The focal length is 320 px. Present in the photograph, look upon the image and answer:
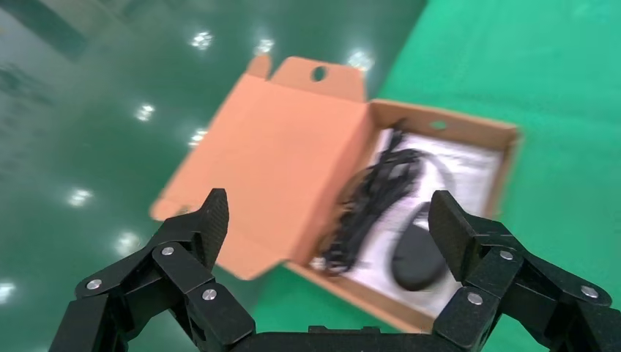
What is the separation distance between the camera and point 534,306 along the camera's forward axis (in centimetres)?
9.8

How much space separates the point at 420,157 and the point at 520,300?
1.051 feet

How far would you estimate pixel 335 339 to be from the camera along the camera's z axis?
0.233ft

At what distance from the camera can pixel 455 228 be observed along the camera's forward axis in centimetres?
13.1

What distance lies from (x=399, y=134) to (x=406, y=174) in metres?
0.064

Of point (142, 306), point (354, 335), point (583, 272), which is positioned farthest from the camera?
point (583, 272)

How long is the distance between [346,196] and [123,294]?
1.137 feet

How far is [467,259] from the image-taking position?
12.3 centimetres

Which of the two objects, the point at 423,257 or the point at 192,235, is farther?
the point at 423,257

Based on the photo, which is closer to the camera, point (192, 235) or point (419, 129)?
point (192, 235)

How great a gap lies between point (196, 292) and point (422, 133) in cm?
38.9

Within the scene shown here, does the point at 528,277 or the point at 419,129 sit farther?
the point at 419,129

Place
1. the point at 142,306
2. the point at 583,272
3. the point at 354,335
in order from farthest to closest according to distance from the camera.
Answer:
1. the point at 583,272
2. the point at 142,306
3. the point at 354,335

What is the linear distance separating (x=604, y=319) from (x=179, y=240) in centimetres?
12.6

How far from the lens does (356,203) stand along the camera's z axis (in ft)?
1.340

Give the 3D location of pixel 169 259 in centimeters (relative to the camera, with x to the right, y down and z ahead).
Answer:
(-4.5, 2.5, 10.0)

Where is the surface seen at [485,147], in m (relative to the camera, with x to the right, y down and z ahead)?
(0.213, -0.039, 0.386)

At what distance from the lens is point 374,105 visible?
0.423 metres

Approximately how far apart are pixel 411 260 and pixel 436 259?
0.026 metres

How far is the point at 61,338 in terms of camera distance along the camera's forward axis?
0.241 ft

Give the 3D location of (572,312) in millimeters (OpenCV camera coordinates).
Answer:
(73, 37, 88)

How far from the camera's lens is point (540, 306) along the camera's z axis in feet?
0.316

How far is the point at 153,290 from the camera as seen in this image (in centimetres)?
10.0
